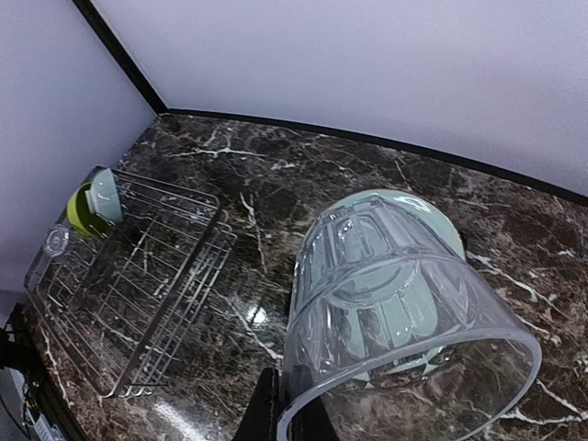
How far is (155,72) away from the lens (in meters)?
0.727

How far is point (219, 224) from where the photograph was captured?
0.533 m

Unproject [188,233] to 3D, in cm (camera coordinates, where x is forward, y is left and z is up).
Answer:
(54.6, 17.3, -2.3)

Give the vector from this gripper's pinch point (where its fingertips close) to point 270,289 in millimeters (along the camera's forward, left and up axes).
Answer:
(344, 21, -45)

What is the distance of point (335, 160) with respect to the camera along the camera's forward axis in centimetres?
52.5

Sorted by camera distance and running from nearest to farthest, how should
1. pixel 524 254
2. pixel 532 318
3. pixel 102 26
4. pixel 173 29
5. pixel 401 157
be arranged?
pixel 532 318 → pixel 524 254 → pixel 401 157 → pixel 173 29 → pixel 102 26

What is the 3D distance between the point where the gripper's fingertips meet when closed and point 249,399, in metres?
0.326

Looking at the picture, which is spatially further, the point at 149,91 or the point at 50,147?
the point at 149,91

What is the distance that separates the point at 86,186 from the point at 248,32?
41.8 centimetres

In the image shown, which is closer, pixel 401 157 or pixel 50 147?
pixel 401 157

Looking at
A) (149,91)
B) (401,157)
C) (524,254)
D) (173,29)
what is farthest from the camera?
(149,91)

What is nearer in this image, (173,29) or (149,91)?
(173,29)

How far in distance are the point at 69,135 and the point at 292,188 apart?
2.055 feet

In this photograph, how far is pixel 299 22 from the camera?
1.357 feet

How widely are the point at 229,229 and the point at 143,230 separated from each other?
0.205 meters

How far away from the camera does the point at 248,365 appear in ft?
1.273

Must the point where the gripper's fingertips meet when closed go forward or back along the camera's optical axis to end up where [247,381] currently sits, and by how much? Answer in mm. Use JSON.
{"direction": "forward", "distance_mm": 283}

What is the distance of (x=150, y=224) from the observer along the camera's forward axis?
59.5 centimetres

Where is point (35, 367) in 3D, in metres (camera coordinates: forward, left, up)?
(0.485, 0.547, -0.321)

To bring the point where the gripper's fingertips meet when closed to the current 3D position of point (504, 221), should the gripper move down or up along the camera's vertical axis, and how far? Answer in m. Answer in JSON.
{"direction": "up", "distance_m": 0.051}

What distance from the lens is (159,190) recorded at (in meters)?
0.640

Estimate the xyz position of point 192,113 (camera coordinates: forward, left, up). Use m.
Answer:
(0.769, 0.244, 0.282)

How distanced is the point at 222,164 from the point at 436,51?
1.432ft

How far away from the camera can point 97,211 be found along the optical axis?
1.719 feet

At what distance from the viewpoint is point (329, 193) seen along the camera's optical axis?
493mm

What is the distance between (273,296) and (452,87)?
0.389 meters

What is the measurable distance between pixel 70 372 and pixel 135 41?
0.770 meters
